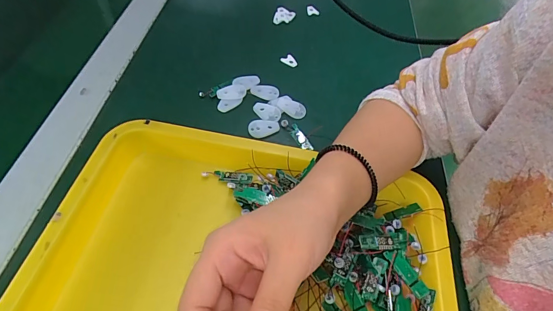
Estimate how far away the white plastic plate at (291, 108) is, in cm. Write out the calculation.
Endpoints: (279, 99), (305, 116)
Actual size ≈ 3.7 cm
Apparent size = √((305 − 279)² + (116 − 99)²) = 31 px
Focal length ≈ 340 px
Depth = focal length × actual size ÷ apparent size = 340 × 3.7 ÷ 31 = 40.6 cm
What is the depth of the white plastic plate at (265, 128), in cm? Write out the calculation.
Endpoints: (247, 129), (279, 129)
Actual size ≈ 3.7 cm
Apparent size = 279 − 247 = 32 px
Depth = focal length × actual size ÷ apparent size = 340 × 3.7 ÷ 32 = 39.3 cm
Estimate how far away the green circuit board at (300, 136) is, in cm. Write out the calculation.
Endpoints: (291, 124), (311, 150)
Actual size ≈ 3.8 cm
Apparent size = √((311 − 291)² + (150 − 124)²) = 33 px
Depth = focal length × actual size ÷ apparent size = 340 × 3.8 ÷ 33 = 39.2 cm
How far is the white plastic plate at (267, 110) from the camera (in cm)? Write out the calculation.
Endpoints: (252, 109), (281, 114)
Actual size ≈ 3.5 cm
Apparent size = √((281 − 252)² + (114 − 109)²) = 29 px
Depth = focal length × actual size ÷ apparent size = 340 × 3.5 ÷ 29 = 41.0 cm
